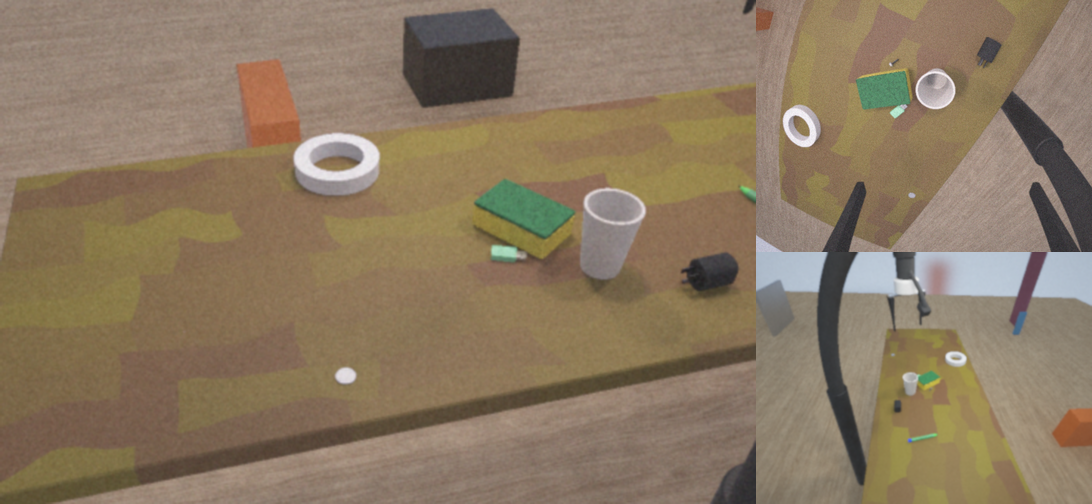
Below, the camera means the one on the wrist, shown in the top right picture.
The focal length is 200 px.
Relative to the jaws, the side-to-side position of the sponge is 11 centimeters left.
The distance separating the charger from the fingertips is 31 centimeters.
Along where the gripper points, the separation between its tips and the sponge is 30 centimeters.
